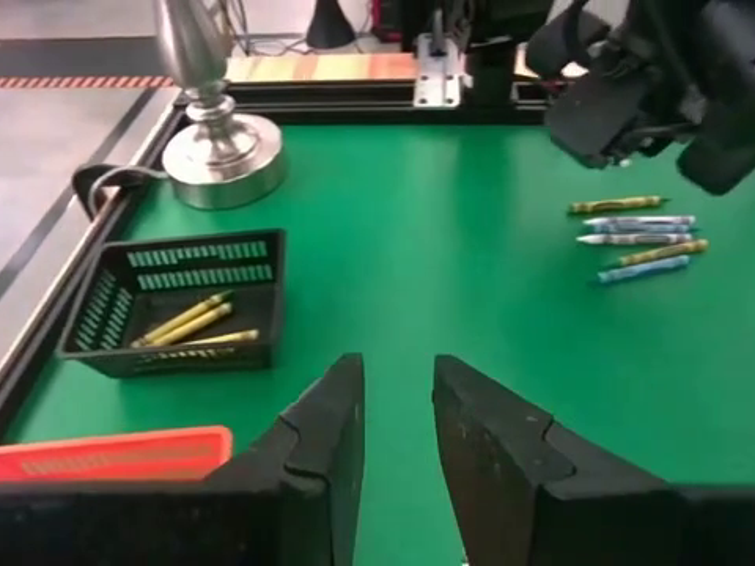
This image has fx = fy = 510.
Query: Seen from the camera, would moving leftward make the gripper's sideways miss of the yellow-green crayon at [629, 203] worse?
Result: Yes
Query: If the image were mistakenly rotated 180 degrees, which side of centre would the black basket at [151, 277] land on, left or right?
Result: Right
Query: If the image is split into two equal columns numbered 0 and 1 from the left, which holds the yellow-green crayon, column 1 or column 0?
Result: Column 1
